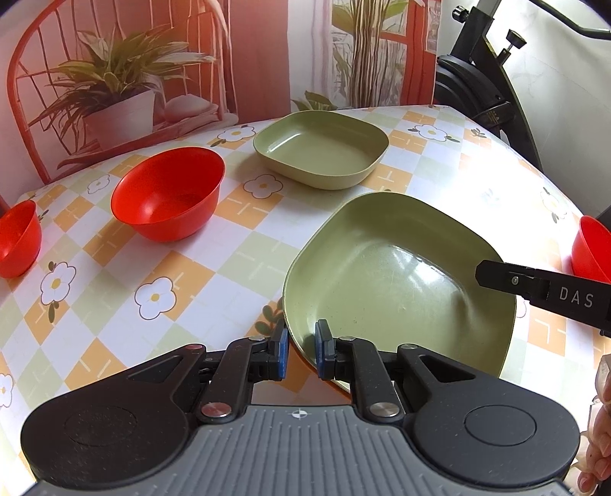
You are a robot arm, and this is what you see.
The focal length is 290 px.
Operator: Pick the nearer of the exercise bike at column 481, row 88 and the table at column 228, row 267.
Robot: the table
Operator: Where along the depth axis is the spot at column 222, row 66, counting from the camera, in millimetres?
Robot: 423 millimetres
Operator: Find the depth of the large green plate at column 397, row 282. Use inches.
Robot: 7.6 inches
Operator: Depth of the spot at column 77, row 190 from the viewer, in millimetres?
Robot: 328 millimetres
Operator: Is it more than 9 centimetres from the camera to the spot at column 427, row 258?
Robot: yes
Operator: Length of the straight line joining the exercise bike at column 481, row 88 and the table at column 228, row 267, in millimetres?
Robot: 764 millimetres
